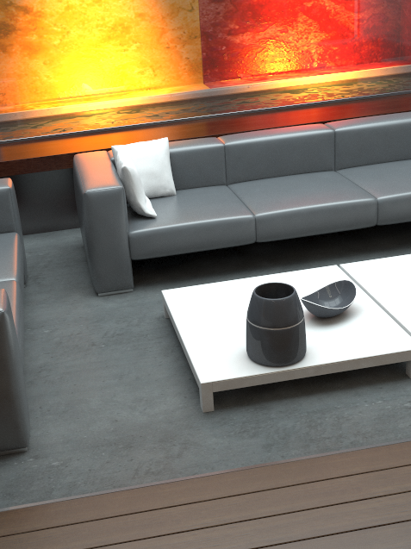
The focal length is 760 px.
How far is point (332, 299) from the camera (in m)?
3.660
